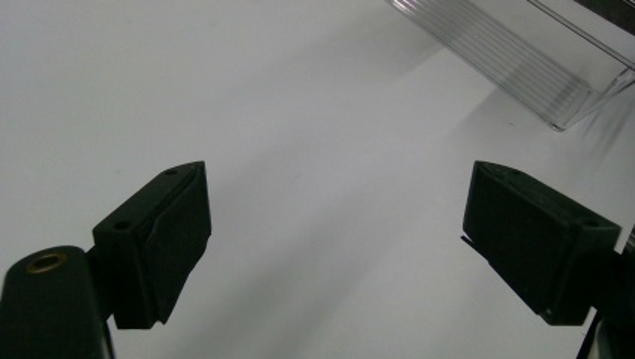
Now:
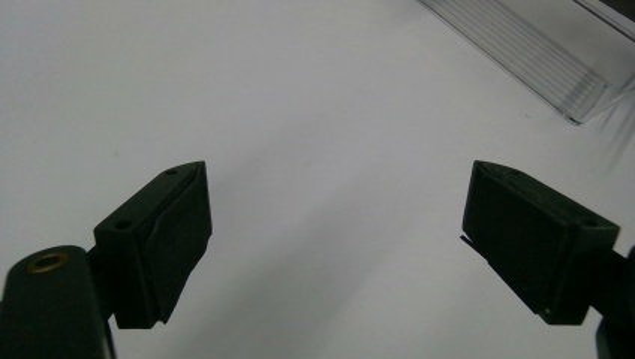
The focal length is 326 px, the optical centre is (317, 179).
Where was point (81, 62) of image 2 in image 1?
[91, 84]
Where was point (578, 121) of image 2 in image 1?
[561, 128]
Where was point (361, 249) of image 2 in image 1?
[351, 253]
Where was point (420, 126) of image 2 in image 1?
[407, 136]
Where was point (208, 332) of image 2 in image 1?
[209, 332]
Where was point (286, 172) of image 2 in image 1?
[281, 183]
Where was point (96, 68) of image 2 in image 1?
[104, 89]
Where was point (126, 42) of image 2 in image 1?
[131, 65]
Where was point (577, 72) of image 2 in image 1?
[561, 79]
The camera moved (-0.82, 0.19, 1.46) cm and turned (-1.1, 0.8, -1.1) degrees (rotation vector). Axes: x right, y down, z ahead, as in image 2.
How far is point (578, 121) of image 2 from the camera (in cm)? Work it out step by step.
Match in image 1: (561, 128)
Lens distortion: small
With the camera's turn undone = (561, 128) rotated by (1.1, -0.8, 1.1) degrees = (556, 127)
Shift in x = 556 - 578 = -22 px
Pixels from centre = 556 - 317 = 239 px
Depth = (focal length * move right - pixels from centre * move ahead) / shift = (326 * (-0.82) - 239 * 1.46) / (-22) = (-267.32 - 348.94) / (-22) = -616.26 / (-22) = 28.0 cm
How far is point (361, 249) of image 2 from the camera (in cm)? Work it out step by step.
Match in image 1: (351, 253)
Lens distortion: small
With the camera's turn undone = (351, 253) rotated by (1.1, -0.8, 1.1) degrees = (345, 247)
Shift in x = 345 - 361 = -16 px
Pixels from centre = 345 - 317 = 28 px
Depth = (focal length * move right - pixels from centre * move ahead) / shift = (326 * (-0.82) - 28 * 1.46) / (-16) = (-267.32 - 40.88) / (-16) = -308.2 / (-16) = 19.3 cm
